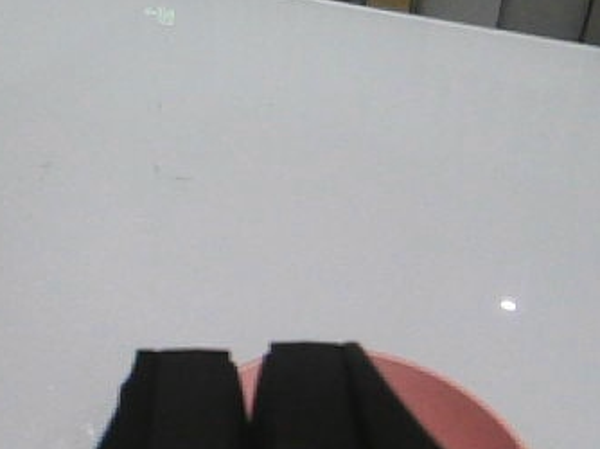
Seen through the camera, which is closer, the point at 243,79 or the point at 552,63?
the point at 243,79

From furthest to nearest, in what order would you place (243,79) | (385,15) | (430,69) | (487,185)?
(385,15)
(430,69)
(243,79)
(487,185)

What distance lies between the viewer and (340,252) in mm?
537

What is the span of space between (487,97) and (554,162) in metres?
0.104

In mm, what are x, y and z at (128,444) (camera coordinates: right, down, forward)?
(-18, 23, 93)

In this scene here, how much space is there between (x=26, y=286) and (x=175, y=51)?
344 mm

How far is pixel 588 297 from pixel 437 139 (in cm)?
18.9

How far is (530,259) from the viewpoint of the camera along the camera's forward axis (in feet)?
1.814

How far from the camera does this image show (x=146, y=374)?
10.5 centimetres

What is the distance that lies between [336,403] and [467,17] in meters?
1.223

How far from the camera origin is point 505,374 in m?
0.465

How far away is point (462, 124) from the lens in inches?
27.35

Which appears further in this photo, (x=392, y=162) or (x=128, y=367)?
(x=392, y=162)

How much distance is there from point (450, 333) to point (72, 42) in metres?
0.447

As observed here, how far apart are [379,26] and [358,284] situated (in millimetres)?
410

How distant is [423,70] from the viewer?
0.772m

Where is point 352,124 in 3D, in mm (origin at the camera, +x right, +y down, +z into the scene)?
(40, -76, 678)

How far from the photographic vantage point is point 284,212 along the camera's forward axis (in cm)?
56.6

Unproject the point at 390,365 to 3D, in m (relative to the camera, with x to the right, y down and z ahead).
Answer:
(0.037, 0.058, 0.376)

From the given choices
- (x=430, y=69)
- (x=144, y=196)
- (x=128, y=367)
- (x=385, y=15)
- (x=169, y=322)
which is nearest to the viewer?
(x=128, y=367)

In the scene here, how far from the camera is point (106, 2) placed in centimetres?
84.8

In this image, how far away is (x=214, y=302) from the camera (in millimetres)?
484

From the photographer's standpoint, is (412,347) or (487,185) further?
(487,185)
